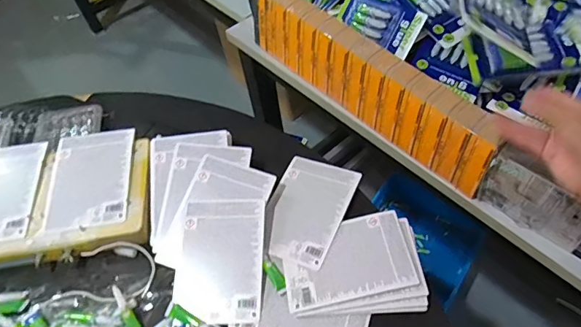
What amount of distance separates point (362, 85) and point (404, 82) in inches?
3.08

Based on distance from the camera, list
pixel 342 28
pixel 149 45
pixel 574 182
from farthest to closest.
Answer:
1. pixel 149 45
2. pixel 342 28
3. pixel 574 182

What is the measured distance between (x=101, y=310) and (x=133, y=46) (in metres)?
1.890

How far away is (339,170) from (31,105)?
1.824ft

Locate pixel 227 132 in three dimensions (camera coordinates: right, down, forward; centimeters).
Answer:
(-9.7, -4.8, 69.2)

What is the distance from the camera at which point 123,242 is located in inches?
24.85

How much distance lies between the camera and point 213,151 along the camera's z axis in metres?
0.667

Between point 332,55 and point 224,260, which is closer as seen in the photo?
point 224,260

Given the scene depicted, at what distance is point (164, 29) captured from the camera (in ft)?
7.736

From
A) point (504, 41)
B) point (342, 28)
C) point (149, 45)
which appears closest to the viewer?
point (504, 41)

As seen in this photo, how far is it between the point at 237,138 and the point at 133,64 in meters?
1.541

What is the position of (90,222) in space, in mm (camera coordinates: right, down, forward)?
(-274, 81, 621)

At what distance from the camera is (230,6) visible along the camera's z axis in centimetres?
98.8

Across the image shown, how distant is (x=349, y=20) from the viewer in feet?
2.507

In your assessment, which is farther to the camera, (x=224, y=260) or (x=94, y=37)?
(x=94, y=37)

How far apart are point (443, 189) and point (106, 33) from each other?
2.114 meters

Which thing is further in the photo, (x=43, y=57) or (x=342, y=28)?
(x=43, y=57)

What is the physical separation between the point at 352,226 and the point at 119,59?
185.3cm

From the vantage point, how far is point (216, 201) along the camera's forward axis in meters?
0.630

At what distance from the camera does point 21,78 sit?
213.8 cm

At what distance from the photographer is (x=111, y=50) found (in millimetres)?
2196

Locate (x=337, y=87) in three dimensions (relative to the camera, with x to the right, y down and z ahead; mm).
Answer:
(83, -130, 752)

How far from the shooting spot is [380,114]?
27.34 inches
